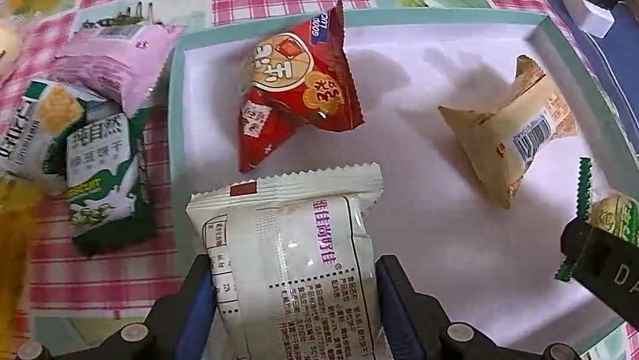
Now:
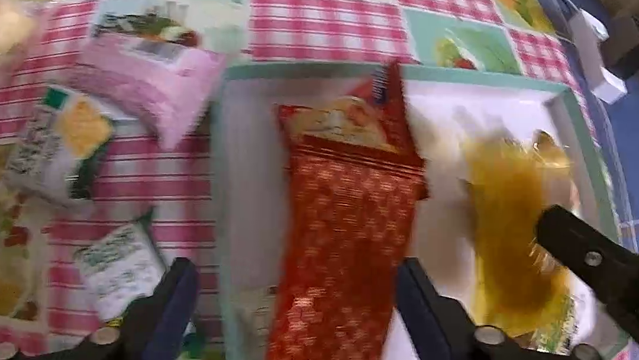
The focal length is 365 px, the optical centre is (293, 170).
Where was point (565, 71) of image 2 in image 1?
[546, 10]
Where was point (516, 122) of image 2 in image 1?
[496, 58]
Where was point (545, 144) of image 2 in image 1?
[529, 71]
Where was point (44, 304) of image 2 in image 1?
[27, 281]
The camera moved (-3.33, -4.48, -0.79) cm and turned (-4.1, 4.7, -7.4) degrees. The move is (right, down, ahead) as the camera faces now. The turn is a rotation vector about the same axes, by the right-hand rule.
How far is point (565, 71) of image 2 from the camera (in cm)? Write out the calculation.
Match in image 1: (546, 10)
Lens distortion: too large to triangulate
Depth by eye ~ 29.6 cm
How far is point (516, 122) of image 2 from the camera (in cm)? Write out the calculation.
Match in image 1: (496, 58)
Lens distortion: too large to triangulate
Depth by eye ~ 25.4 cm
